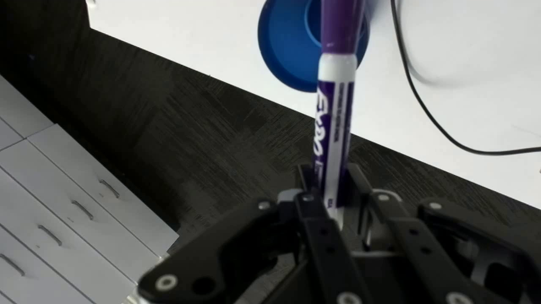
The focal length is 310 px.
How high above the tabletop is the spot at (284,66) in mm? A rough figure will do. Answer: 77
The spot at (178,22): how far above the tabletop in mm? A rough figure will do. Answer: 0
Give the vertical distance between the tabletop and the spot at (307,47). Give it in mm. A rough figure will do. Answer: 49
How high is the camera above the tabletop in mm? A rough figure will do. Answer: 294
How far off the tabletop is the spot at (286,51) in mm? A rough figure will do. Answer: 69
